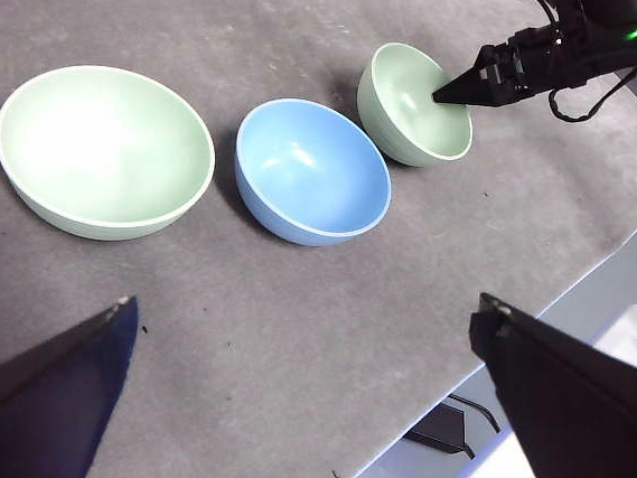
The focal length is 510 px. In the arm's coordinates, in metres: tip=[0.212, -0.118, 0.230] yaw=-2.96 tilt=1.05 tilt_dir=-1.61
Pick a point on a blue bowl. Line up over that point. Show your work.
Blue bowl: at (312, 175)
Going straight down, the gripper lands at: (171, 475)
Offset right in the image ≈ 0.084 m
Offset up in the image ≈ 0.245 m
Image right, in the arm's axes = (cos(yaw), sin(yaw)) = (cos(-2.96), sin(-2.96)) = (-0.984, -0.181)
Image up, in the arm's axes = (-sin(yaw), cos(yaw)) = (0.181, -0.984)
Move = offset right × image right + offset up × image up = 0.084 × (-0.984, -0.181) + 0.245 × (0.181, -0.984) = (-0.038, -0.256) m
Goal = tip + move = (0.212, -0.118) + (-0.038, -0.256) = (0.174, -0.374) m
Distance to move = √((-0.038)² + (-0.256)²) = 0.259 m
Lined up before moving (within 0.02 m)? 0.259 ≥ 0.02, so no
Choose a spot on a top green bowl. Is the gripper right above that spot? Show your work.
Top green bowl: at (103, 150)
Going straight down, the gripper lands at: (171, 475)
Offset right in the image ≈ -0.089 m
Offset up in the image ≈ 0.214 m
Image right, in the arm's axes = (cos(yaw), sin(yaw)) = (cos(-2.96), sin(-2.96)) = (-0.984, -0.181)
Image up, in the arm's axes = (-sin(yaw), cos(yaw)) = (0.181, -0.984)
Move = offset right × image right + offset up × image up = -0.089 × (-0.984, -0.181) + 0.214 × (0.181, -0.984) = (0.126, -0.194) m
Goal = tip + move = (0.212, -0.118) + (0.126, -0.194) = (0.338, -0.312) m
Distance to move = √(0.126² + (-0.194)²) = 0.231 m
Lined up (within 0.02 m)? 0.231 ≥ 0.02, so no
